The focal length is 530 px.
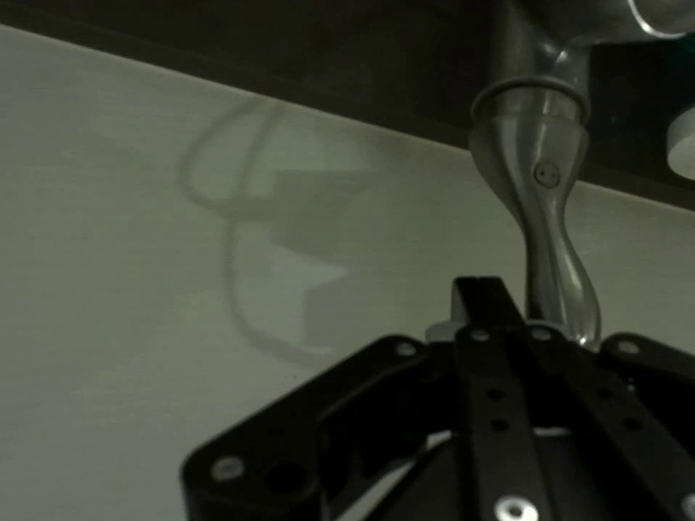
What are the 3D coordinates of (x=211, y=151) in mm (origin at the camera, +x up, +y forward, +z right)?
(62, 309, -77)

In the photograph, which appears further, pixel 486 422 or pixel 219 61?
pixel 219 61

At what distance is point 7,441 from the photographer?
26.6 centimetres

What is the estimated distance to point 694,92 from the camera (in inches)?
10.59

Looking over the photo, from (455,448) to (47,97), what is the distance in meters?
0.307

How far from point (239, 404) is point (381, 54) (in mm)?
219

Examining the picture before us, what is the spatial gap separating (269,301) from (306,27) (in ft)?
0.539

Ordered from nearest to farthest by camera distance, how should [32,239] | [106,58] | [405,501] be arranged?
1. [405,501]
2. [32,239]
3. [106,58]

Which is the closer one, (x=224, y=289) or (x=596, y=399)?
(x=596, y=399)

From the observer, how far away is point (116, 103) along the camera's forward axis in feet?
1.012

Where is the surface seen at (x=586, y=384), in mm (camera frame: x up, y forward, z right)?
(-23, 97, 45)

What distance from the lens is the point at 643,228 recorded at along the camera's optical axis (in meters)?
0.337

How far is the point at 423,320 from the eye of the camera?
0.303 m

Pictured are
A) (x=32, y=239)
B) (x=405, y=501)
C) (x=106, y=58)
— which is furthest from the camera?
(x=106, y=58)

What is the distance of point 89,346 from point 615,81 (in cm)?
33.6

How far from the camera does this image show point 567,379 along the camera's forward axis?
0.099 meters

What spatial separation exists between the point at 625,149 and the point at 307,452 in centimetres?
30.5

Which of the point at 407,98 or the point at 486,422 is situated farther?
the point at 407,98

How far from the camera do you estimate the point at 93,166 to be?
299 millimetres

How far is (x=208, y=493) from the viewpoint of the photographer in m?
0.081

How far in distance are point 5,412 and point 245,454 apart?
23.5 cm

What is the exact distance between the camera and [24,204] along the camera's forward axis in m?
0.290

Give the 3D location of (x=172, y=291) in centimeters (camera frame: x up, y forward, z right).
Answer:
(-1.7, 29.0, -9.2)
